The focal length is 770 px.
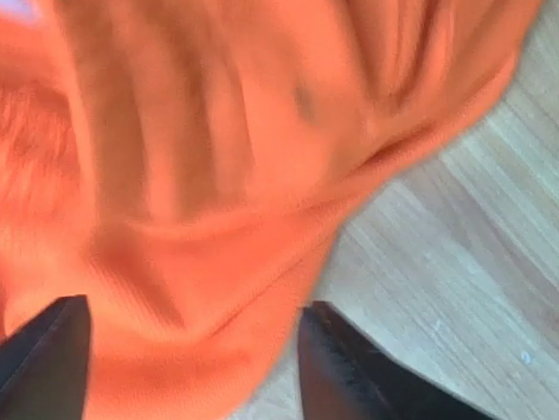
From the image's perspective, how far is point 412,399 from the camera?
9.5 cm

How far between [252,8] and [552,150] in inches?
4.31

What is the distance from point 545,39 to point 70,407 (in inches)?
7.81

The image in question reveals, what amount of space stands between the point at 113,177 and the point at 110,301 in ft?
0.13

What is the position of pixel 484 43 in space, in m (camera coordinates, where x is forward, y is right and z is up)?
(0.244, 0.062, 0.051)

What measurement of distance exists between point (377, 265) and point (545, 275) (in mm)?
55

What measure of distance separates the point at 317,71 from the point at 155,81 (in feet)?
0.15

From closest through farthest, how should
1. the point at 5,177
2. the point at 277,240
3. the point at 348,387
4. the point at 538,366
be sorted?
the point at 348,387, the point at 5,177, the point at 277,240, the point at 538,366

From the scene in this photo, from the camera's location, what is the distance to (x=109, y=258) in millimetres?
228

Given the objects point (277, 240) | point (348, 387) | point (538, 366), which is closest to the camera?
point (348, 387)

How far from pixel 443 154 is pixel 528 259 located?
4.4 centimetres

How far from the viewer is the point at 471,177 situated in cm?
26.2

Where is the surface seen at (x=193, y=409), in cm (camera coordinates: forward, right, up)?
(24.9, -2.9, -6.6)

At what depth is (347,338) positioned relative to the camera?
120 mm

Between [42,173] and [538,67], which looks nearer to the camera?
[42,173]

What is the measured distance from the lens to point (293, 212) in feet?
0.79

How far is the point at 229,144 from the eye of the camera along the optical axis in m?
0.23

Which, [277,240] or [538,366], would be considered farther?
[538,366]

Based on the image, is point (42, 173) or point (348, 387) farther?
point (42, 173)

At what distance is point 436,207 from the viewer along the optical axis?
263mm

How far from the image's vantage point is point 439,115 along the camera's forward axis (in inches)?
9.76

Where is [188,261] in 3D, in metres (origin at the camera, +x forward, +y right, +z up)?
(0.237, -0.029, -0.016)

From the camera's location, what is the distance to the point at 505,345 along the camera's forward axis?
26.5 centimetres
